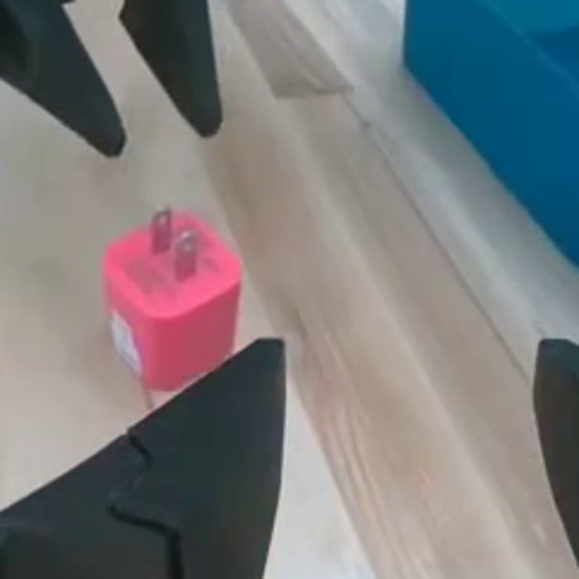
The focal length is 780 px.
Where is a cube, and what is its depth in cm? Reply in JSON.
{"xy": [166, 299], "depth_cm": 22.1}
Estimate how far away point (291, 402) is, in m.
0.248
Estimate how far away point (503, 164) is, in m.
0.336
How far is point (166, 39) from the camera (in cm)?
25.7
